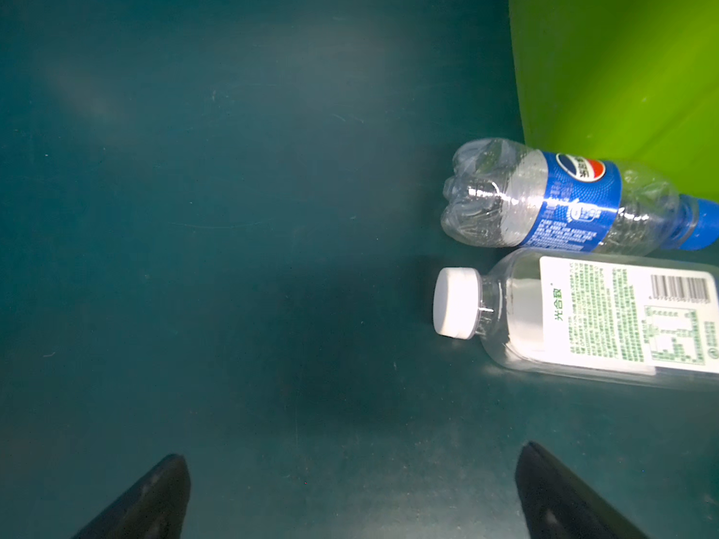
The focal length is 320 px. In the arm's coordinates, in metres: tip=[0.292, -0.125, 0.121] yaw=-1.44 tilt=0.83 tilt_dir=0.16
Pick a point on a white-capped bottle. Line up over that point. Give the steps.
White-capped bottle: pixel (619, 318)
Spot straight below the gripper: (348, 431)
Gap right in the image ≈ 0.146 m
Gap up in the image ≈ 0.055 m
Image right, in the arm's axes = (cos(yaw), sin(yaw)) = (cos(-1.44), sin(-1.44)) = (0.130, -0.991)
Image up, in the arm's axes = (-sin(yaw), cos(yaw)) = (0.991, 0.130)
Move = gap right * image right + gap up * image up = 0.146 * (0.130, -0.991) + 0.055 * (0.991, 0.130) = (0.073, -0.138) m
Goal = tip + move = (0.292, -0.125) + (0.073, -0.138) = (0.365, -0.263) m
Distance to move = sqrt(0.073^2 + (-0.138)^2) = 0.156 m
Already lined up (within 0.02 m)? 0.156 >= 0.02, so no
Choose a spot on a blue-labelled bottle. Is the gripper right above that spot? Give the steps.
Blue-labelled bottle: pixel (529, 197)
Spot straight below the gripper: (348, 431)
Gap right in the image ≈ 0.102 m
Gap up in the image ≈ 0.116 m
Image right, in the arm's axes = (cos(yaw), sin(yaw)) = (cos(-1.44), sin(-1.44)) = (0.130, -0.991)
Image up, in the arm's axes = (-sin(yaw), cos(yaw)) = (0.991, 0.130)
Move = gap right * image right + gap up * image up = 0.102 * (0.130, -0.991) + 0.116 * (0.991, 0.130) = (0.128, -0.086) m
Goal = tip + move = (0.292, -0.125) + (0.128, -0.086) = (0.420, -0.211) m
Distance to move = sqrt(0.128^2 + (-0.086)^2) = 0.154 m
Lined up (within 0.02 m)? 0.154 >= 0.02, so no
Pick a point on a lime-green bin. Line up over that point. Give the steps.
Lime-green bin: pixel (667, 54)
Spot straight below the gripper: (348, 431)
Gap right in the image ≈ 0.144 m
Gap up in the image ≈ 0.151 m
Image right, in the arm's axes = (cos(yaw), sin(yaw)) = (cos(-1.44), sin(-1.44)) = (0.130, -0.991)
Image up, in the arm's axes = (-sin(yaw), cos(yaw)) = (0.991, 0.130)
Move = gap right * image right + gap up * image up = 0.144 * (0.130, -0.991) + 0.151 * (0.991, 0.130) = (0.168, -0.123) m
Goal = tip + move = (0.292, -0.125) + (0.168, -0.123) = (0.460, -0.248) m
Distance to move = sqrt(0.168^2 + (-0.123)^2) = 0.208 m
Already lined up (within 0.02 m)? 0.208 >= 0.02, so no
